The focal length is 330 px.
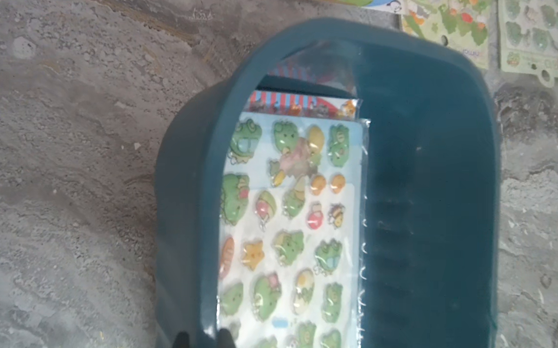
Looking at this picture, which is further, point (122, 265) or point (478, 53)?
point (478, 53)

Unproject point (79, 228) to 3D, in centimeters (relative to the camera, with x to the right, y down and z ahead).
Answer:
(-9.9, 2.6, 14.7)

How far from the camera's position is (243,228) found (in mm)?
135

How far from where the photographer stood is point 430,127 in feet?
0.576

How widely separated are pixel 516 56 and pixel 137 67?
30.7 centimetres

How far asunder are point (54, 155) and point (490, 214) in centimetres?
20.1

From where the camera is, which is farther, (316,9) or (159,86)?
(316,9)

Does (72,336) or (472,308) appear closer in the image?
(72,336)

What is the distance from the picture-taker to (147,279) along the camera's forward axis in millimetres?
164

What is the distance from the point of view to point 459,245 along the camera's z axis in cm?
17.6

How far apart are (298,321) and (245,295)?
0.032 meters

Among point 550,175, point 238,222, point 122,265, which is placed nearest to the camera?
point 238,222

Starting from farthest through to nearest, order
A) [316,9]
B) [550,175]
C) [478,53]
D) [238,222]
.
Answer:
[550,175] → [478,53] → [316,9] → [238,222]

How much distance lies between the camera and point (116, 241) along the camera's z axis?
0.512 feet

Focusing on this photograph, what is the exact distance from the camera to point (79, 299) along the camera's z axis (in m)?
0.147

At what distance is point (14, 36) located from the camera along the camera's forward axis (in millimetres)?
130

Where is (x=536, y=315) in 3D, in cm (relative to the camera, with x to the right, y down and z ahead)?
(20.3, 10.8, 33.1)

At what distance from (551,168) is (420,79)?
0.255 meters

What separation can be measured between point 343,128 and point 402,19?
0.437 feet

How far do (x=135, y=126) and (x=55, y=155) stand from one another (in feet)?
0.135

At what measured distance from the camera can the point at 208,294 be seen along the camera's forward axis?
0.077m

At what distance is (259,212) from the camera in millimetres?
139

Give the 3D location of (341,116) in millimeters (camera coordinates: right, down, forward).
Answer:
(27, -25, 161)
